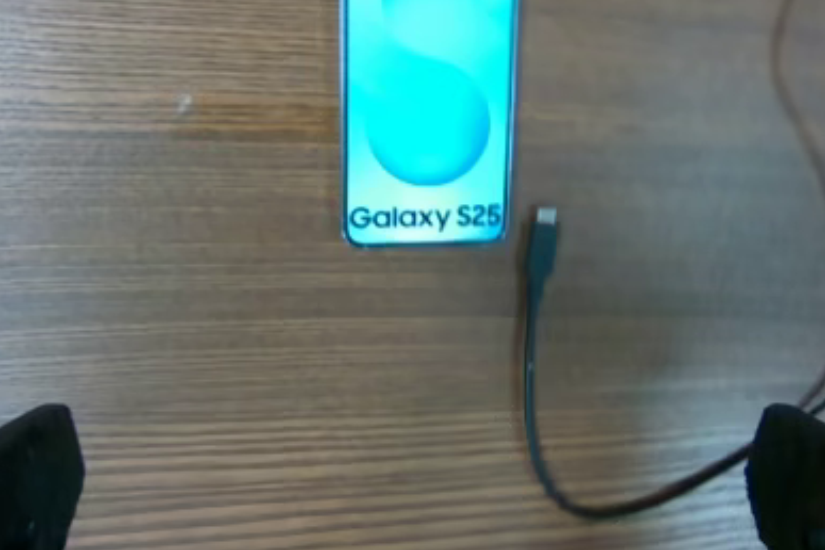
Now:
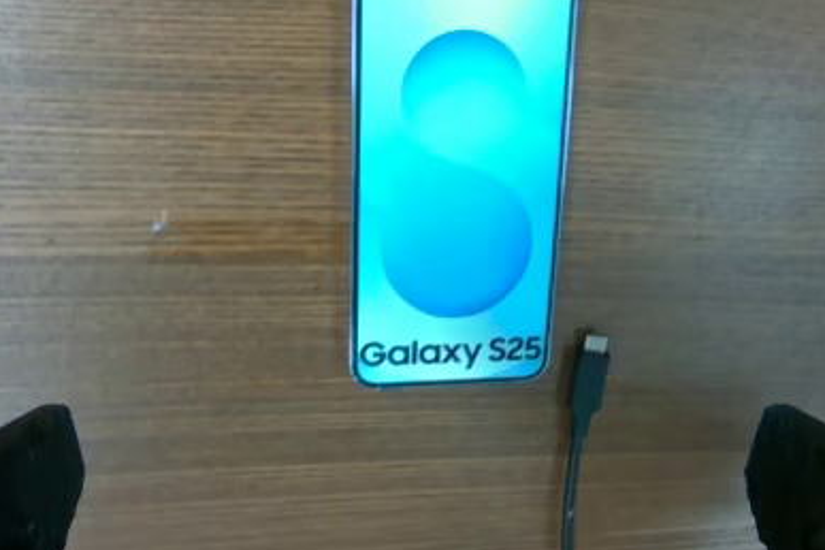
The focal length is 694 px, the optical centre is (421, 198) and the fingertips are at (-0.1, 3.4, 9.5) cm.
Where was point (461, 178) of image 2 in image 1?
[431, 70]
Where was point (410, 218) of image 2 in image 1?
[390, 102]
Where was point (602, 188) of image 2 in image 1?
[548, 84]
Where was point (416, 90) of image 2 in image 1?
out of view
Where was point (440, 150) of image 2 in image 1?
[413, 46]
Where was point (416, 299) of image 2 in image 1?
[396, 170]
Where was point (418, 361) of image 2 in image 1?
[398, 224]
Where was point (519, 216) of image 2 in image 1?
[478, 101]
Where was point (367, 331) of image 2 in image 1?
[355, 199]
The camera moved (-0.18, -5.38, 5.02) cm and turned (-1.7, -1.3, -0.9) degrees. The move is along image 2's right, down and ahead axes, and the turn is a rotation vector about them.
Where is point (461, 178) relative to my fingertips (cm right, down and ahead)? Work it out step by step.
Same point in image 1: (431, 70)
Lens distortion: small
With the camera's turn undone = (431, 70) rotated by (1.7, 1.3, 0.9) degrees = (449, 49)
Shift in y = 49 - 178 = -129 px
Pixels from centre = 49 - 198 = -149 px
Depth = (focal length × move down - pixels from centre × move ahead) / shift = (694 × (-5.38) - (-149) × 5.02) / (-129) = (-3733.72 - (-747.98)) / (-129) = -2985.74 / (-129) = 23.1 cm
Right of the camera = (x - centre x) × depth / focal length = (461 - 421) × 23.1 / 694 = 1.3 cm
Down from the camera = (y - centre y) × depth / focal length = (178 - 198) × 23.1 / 694 = -0.7 cm
From the fingertips = (right, down, depth) - fingertips = (1.3, -0.7, 23.1) - (-0.1, 3.4, 9.5) = (1.4, -4.1, 13.6) cm
If I closed now, would that point be between the fingertips? no
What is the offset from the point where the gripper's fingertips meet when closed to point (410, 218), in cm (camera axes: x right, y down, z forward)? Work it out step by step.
Same point in image 1: (390, 102)
Lens distortion: small
With the camera's turn undone = (390, 102) rotated by (1.7, 1.3, 0.9) degrees = (407, 81)
Shift in y = 81 - 218 = -137 px
Pixels from centre = 81 - 198 = -117 px
Depth = (focal length × move down - pixels from centre × move ahead) / shift = (694 × (-5.38) - (-117) × 5.02) / (-137) = (-3733.72 - (-587.34)) / (-137) = -3146.38 / (-137) = 23.0 cm
Right of the camera = (x - centre x) × depth / focal length = (410 - 421) × 23.0 / 694 = -0.4 cm
Down from the camera = (y - centre y) × depth / focal length = (218 - 198) × 23.0 / 694 = 0.7 cm
From the fingertips = (right, down, depth) - fingertips = (-0.4, 0.7, 23.0) - (-0.1, 3.4, 9.5) = (-0.3, -2.7, 13.5) cm
If I closed now, would that point be between the fingertips? no
